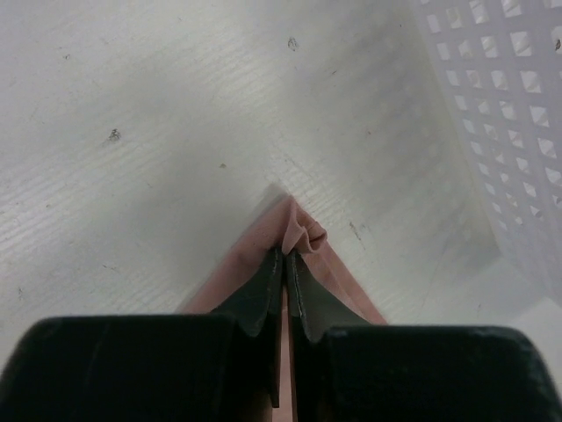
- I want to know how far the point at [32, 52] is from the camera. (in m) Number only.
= 0.114
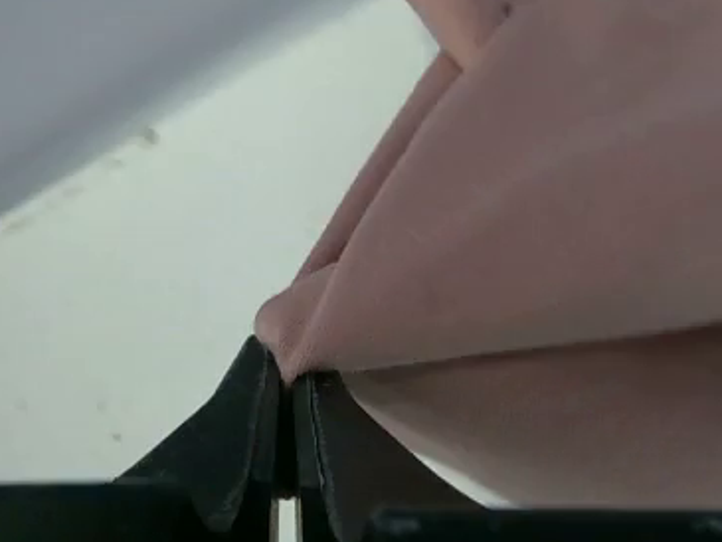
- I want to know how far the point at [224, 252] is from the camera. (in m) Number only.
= 0.496
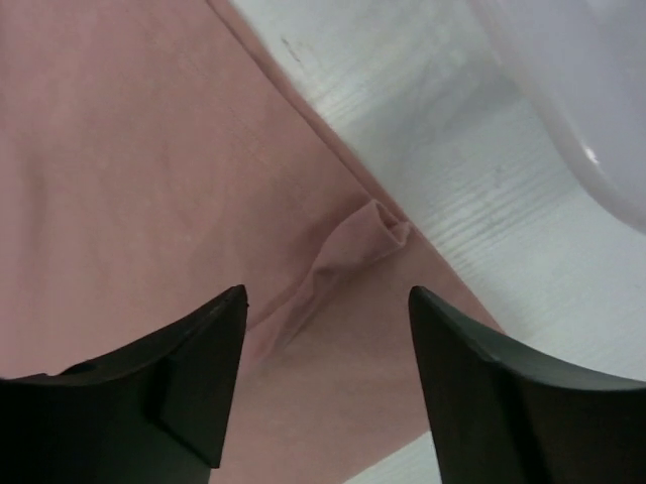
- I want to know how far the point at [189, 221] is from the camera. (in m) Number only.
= 0.177
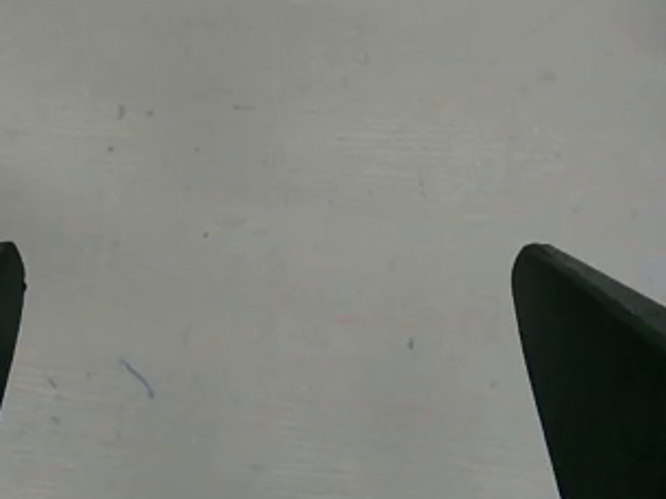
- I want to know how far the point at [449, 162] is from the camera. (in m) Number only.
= 0.422
